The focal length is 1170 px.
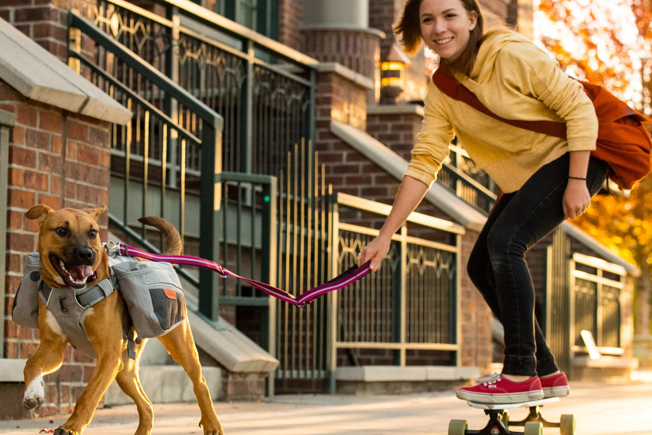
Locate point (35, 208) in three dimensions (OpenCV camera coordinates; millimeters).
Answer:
(-1112, -35, 4453)

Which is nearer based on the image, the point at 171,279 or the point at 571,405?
the point at 171,279

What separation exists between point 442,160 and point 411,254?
5368mm

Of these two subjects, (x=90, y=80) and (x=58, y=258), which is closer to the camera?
(x=58, y=258)

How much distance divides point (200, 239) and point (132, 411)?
60.7 inches

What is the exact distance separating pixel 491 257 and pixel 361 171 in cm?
735

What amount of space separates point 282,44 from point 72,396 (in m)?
7.46

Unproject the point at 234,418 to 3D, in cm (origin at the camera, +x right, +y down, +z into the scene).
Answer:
(-52, 113, 652)

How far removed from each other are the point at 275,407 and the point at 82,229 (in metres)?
3.54

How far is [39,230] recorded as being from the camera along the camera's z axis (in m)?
5.05

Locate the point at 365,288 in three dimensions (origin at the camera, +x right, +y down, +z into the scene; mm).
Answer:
(353, 629, 10296)

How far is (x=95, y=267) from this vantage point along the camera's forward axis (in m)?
4.40

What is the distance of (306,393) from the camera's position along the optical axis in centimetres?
958

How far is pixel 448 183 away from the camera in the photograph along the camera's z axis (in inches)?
538

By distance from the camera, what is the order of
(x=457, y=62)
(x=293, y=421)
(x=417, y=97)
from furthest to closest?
1. (x=417, y=97)
2. (x=293, y=421)
3. (x=457, y=62)

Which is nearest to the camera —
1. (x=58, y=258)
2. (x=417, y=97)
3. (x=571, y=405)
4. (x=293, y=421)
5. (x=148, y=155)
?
(x=58, y=258)

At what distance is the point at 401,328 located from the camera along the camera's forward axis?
1033 centimetres

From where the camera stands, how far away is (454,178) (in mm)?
13674

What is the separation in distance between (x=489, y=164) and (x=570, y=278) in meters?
9.21

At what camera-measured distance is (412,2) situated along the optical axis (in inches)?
201

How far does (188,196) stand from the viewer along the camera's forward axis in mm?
10361

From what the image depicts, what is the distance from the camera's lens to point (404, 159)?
13285mm

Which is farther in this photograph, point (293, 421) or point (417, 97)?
point (417, 97)
